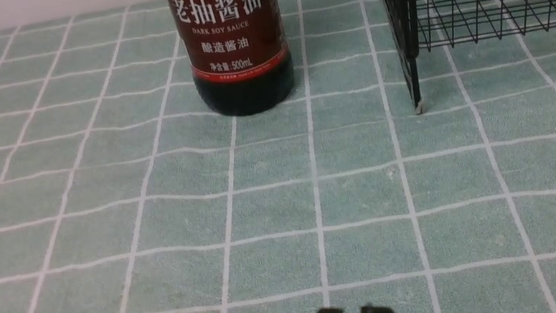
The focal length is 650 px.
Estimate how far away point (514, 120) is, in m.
0.370
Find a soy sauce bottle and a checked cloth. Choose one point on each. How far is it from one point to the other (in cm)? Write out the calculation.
Soy sauce bottle: pixel (233, 35), depth: about 36.0 cm
Checked cloth: pixel (524, 251), depth: about 29.9 cm
Offset in the image plane: about 18.4 cm
Depth offset = 36.0 - 29.9 = 6.1 cm
Total distance = sqrt(offset in the image plane^2 + depth offset^2) = sqrt(18.4^2 + 6.1^2) = 19.4 cm
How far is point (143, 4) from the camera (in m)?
0.543
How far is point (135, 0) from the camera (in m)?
0.545
